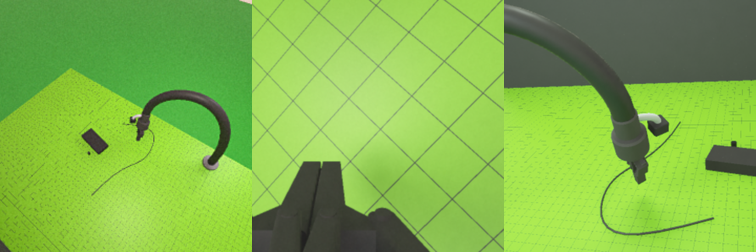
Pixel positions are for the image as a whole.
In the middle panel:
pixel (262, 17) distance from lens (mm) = 185
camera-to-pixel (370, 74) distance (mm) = 174
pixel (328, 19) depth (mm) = 177
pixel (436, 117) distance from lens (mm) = 168
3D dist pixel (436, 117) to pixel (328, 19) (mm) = 85
